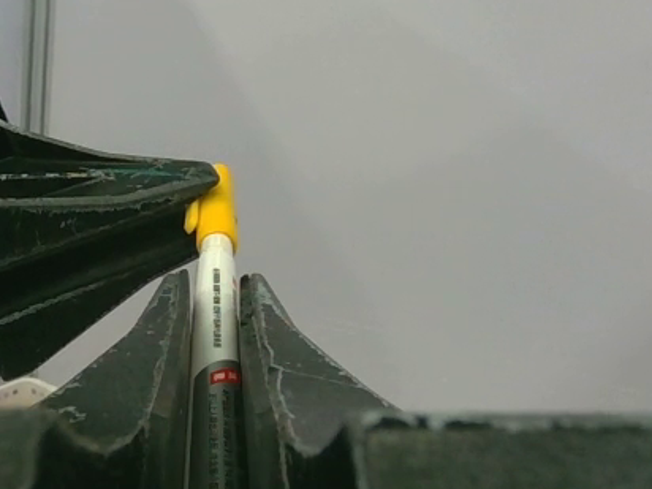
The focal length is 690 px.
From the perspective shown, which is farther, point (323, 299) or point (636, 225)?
point (323, 299)

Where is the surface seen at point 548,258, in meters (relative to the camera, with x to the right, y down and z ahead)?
(0.232, 0.014, 0.772)

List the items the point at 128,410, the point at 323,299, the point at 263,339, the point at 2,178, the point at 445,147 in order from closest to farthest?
the point at 128,410, the point at 263,339, the point at 2,178, the point at 445,147, the point at 323,299

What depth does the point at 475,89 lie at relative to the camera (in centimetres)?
77.4

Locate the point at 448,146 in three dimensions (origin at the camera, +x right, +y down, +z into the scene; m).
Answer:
(0.134, -0.111, 0.791)

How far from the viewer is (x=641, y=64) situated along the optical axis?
720 mm

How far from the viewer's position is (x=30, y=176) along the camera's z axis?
189 millimetres

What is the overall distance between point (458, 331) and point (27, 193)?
677 mm

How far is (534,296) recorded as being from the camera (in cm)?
78.2

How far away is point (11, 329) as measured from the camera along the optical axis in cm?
18.6

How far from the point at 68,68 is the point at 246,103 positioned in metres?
0.294

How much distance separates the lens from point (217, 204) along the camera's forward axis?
0.186 meters

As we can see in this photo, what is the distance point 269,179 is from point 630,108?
40.2 centimetres

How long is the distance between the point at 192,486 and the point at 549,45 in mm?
734

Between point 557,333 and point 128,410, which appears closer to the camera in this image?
point 128,410

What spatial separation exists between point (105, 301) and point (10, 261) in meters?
0.031

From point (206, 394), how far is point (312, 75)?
75.5 centimetres

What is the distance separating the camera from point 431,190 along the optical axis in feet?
2.634

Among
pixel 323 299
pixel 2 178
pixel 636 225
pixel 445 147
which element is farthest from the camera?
pixel 323 299

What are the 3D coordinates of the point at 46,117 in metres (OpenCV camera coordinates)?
(-0.418, -0.189, 0.970)

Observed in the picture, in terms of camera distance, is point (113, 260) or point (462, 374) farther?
point (462, 374)

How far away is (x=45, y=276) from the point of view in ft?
0.609

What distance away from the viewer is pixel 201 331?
0.413ft
